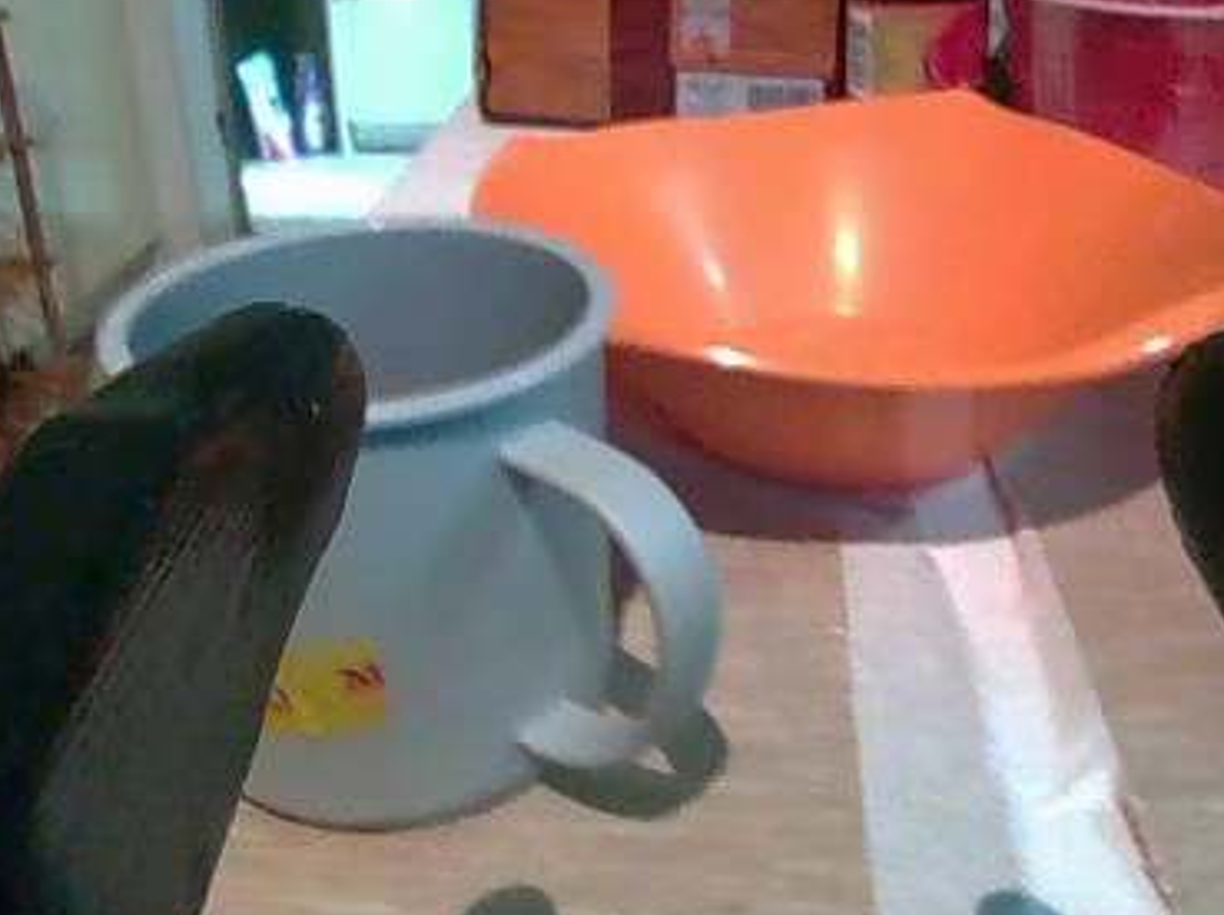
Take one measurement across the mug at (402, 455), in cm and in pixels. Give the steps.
Physical size ≈ 10.9 cm
Endpoints: (322, 228), (520, 791)
Size in pixels = √((520 − 322)² + (791 − 228)²) = 597 px
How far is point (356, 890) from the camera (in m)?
0.213
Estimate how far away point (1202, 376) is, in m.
0.098
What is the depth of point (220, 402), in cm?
8.0
